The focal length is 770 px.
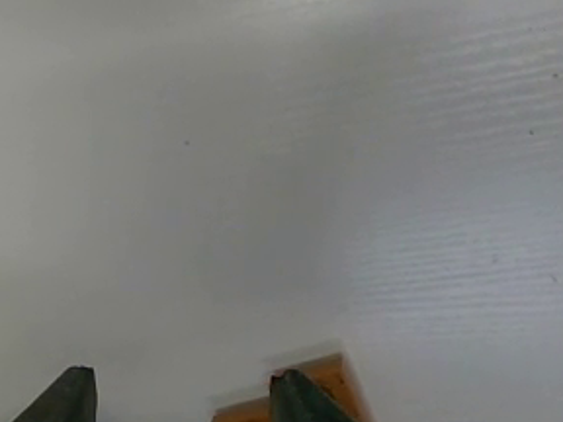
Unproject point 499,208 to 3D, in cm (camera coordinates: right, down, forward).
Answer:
(7.7, -0.1, 28.6)

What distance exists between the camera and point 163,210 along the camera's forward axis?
0.303 metres

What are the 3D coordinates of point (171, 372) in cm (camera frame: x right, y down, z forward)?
(-4.8, 7.0, 32.8)

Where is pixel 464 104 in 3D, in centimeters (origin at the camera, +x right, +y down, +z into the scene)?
(6.2, -3.6, 27.6)

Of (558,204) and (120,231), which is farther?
(120,231)

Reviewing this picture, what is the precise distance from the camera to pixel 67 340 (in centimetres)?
32.9

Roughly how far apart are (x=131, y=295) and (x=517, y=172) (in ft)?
0.515

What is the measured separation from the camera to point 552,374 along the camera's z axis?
11.99 inches

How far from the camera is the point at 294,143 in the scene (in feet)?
0.944

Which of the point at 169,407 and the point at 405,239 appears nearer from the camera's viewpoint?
the point at 405,239

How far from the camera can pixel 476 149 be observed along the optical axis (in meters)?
0.280

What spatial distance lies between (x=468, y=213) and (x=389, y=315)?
0.164 ft

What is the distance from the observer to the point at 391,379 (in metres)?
0.314

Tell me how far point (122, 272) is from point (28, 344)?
0.201 feet

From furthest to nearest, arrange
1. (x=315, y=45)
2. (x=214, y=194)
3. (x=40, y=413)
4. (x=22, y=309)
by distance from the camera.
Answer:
(x=22, y=309), (x=214, y=194), (x=315, y=45), (x=40, y=413)

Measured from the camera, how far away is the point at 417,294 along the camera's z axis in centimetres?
30.1

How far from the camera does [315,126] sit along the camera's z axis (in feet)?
0.934

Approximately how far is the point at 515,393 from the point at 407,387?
0.041 metres

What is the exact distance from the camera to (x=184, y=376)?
32.7 centimetres

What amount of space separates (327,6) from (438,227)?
0.292ft

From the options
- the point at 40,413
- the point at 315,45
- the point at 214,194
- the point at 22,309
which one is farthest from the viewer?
the point at 22,309

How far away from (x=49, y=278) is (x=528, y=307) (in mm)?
192

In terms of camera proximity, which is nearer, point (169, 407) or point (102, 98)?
point (102, 98)
